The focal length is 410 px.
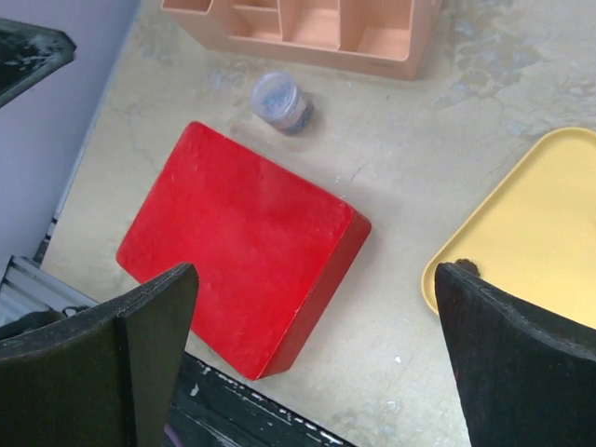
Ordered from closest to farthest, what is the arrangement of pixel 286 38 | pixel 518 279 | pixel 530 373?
pixel 530 373 → pixel 518 279 → pixel 286 38

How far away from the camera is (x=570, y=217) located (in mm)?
355

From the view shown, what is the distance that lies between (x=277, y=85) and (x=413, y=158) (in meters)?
0.180

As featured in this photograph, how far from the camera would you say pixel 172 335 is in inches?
4.94

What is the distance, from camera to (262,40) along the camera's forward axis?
50.5 centimetres

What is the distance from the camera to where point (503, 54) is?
0.414 metres

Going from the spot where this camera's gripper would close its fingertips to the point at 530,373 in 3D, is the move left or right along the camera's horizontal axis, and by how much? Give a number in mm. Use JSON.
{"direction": "right", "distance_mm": 41}

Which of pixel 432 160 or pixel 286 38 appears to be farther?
pixel 286 38

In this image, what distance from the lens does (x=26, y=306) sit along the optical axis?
25.87 inches

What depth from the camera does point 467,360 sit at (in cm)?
11.5

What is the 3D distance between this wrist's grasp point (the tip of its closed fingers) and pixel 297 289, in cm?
24.3

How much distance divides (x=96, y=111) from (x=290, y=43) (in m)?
0.422

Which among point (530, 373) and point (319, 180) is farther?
point (319, 180)

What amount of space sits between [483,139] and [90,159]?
0.584m

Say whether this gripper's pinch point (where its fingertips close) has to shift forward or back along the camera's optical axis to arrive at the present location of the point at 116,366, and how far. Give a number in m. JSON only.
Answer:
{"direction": "back", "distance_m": 0.057}

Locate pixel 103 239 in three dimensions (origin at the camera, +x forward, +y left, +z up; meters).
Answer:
(0.617, 0.289, -0.025)

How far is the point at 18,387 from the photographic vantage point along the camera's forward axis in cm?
6.3

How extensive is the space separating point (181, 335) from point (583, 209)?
373mm

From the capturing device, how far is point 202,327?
428mm

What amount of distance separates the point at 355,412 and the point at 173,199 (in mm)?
309

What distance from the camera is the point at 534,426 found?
0.078 meters

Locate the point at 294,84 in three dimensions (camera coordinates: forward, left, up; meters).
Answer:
(0.459, 0.003, 0.157)

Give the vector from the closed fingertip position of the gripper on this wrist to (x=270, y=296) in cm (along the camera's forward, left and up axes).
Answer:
(25.0, 3.3, -5.4)

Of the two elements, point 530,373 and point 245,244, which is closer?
point 530,373

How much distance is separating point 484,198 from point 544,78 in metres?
0.135

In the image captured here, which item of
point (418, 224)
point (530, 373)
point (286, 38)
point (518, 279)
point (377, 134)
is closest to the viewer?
point (530, 373)

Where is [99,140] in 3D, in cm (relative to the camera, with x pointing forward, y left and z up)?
(66.7, 31.9, 13.4)
